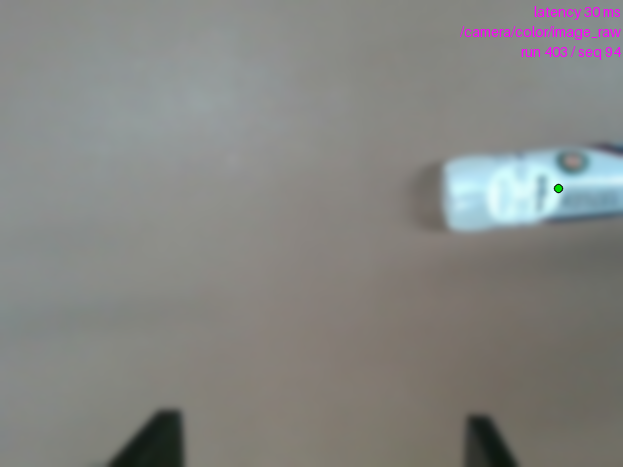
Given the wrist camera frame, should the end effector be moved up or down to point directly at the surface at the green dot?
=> up
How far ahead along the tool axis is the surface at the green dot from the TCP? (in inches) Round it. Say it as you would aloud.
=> twelve inches
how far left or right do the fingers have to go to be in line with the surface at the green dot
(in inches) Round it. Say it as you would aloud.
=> right: eight inches
